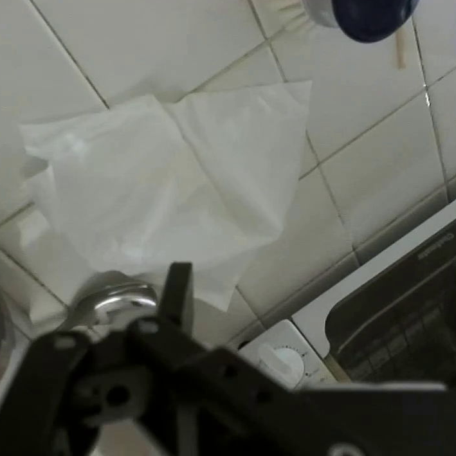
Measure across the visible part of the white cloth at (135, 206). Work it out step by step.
Real size ≈ 18.1 cm
Edge pixels: (43, 215), (295, 192)
Size in the image = √((295 − 43)² + (215 − 192)²) = 253 px
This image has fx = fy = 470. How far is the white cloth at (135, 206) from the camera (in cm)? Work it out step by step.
Depth = focal length × real size ÷ size in the image = 470 × 18.1 ÷ 253 = 33.6 cm
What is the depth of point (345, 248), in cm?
44.3
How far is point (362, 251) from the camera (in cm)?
45.5
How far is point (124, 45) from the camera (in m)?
0.278
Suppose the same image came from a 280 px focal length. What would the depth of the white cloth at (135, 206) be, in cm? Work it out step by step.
Depth = focal length × real size ÷ size in the image = 280 × 18.1 ÷ 253 = 20.0 cm
